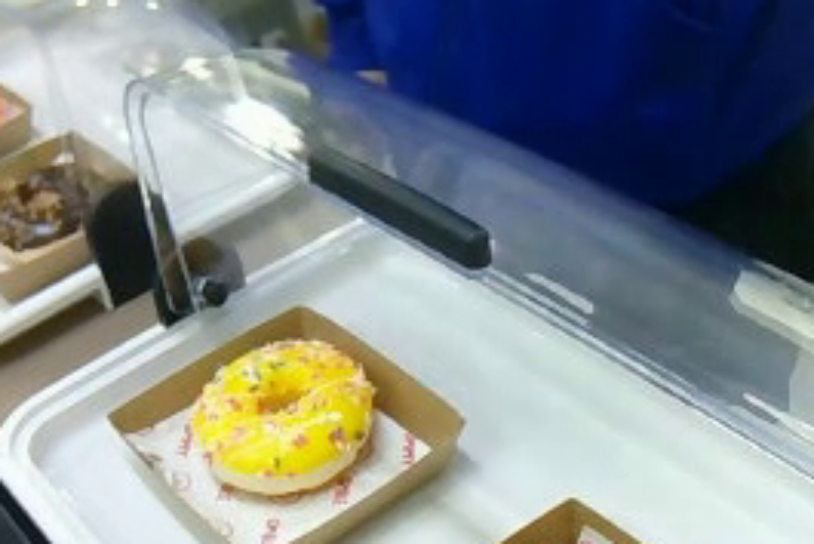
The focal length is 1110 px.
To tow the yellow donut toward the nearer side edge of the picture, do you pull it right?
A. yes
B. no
B.
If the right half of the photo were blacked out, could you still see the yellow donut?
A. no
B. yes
B.
